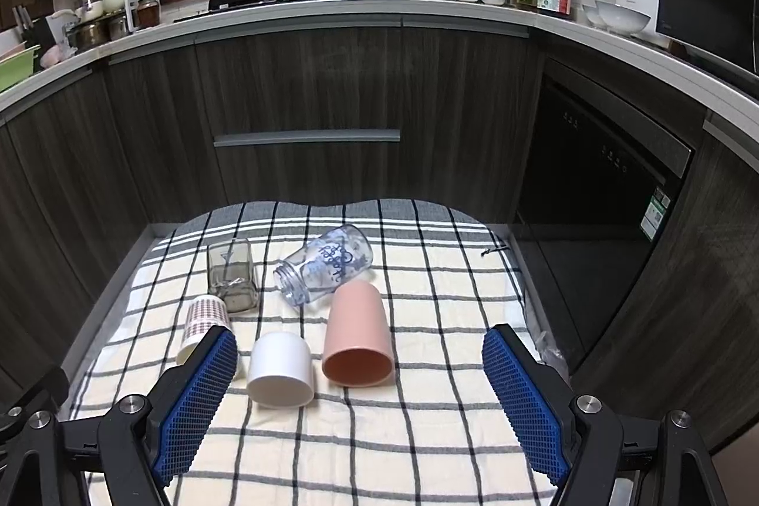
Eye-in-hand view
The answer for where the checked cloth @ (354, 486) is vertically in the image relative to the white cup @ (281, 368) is down.
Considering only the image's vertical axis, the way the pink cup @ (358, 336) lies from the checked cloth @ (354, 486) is up.
